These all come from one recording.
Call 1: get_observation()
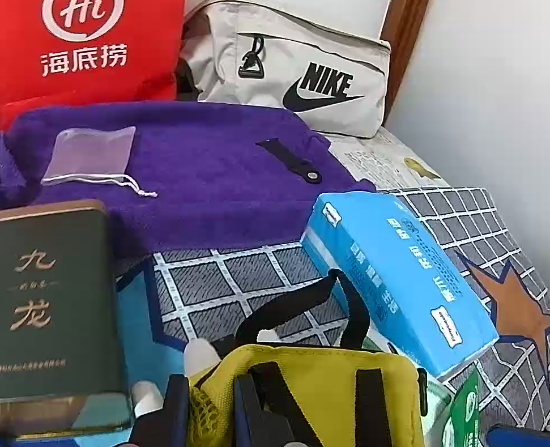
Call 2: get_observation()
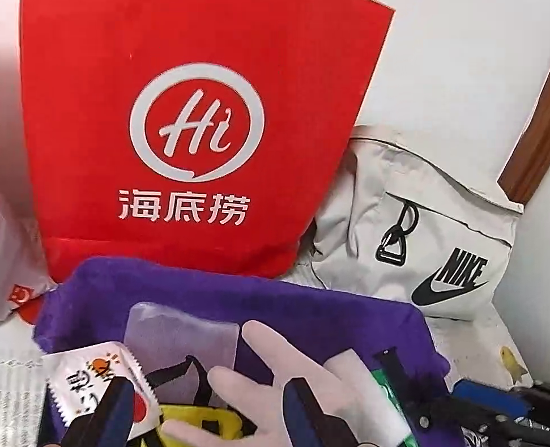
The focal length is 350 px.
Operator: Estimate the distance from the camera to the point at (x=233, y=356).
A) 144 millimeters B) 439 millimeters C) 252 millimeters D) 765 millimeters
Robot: C)
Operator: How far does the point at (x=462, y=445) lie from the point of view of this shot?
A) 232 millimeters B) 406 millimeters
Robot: A)
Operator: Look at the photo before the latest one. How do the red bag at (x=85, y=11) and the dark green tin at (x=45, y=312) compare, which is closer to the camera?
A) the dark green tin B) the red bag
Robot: A)
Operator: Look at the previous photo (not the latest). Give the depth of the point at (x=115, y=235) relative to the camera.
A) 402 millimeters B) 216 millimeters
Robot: B)
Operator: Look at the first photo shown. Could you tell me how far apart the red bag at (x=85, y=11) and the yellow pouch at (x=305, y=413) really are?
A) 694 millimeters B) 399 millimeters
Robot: B)
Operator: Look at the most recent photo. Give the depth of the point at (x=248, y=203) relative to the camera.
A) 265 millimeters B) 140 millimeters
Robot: A)
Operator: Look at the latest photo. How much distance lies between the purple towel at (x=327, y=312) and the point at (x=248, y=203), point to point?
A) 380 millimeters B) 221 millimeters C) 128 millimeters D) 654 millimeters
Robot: C)
